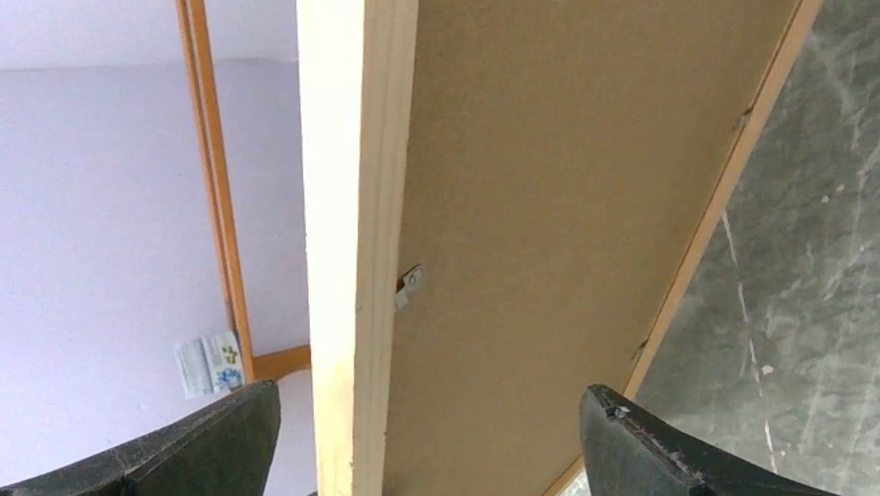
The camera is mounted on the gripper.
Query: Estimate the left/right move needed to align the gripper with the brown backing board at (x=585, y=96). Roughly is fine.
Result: 2 in right.
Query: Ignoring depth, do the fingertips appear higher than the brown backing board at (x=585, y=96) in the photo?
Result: No.
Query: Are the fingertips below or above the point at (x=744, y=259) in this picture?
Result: Below.
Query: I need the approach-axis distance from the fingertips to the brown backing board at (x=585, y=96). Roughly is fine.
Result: 4 in.
